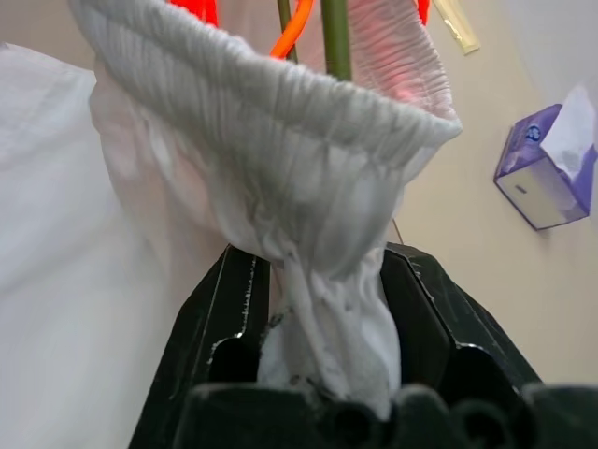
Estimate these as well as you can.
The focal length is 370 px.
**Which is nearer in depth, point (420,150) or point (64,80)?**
point (420,150)

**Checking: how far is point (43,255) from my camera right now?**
about 18.3 cm

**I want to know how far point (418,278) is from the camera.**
about 6.7 cm

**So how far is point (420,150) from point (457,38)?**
about 51.6 cm

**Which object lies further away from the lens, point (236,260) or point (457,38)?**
point (457,38)

